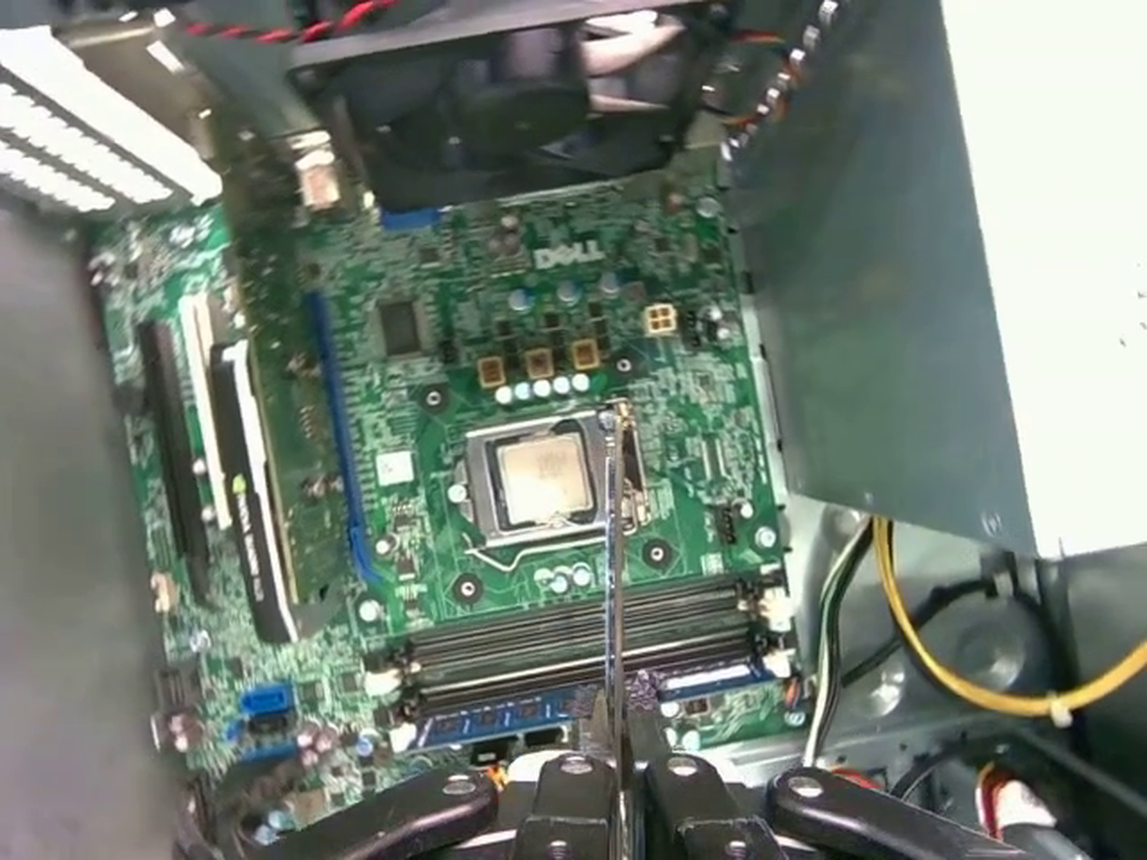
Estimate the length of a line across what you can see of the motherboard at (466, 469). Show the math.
Real size ≈ 24.4 cm
Edge pixels: (140, 513), (760, 431)
Apparent size = √((760 − 140)² + (513 − 431)²) = 625 px
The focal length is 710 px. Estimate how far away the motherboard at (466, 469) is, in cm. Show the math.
Distance = focal length × real size ÷ apparent size = 710 × 24.4 ÷ 625 = 27.7 cm
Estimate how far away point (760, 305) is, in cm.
28.2
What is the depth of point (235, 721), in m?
0.271
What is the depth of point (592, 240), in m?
0.279
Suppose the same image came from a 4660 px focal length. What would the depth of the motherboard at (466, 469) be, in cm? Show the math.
Distance = focal length × real size ÷ apparent size = 4660 × 24.4 ÷ 625 = 181.9 cm
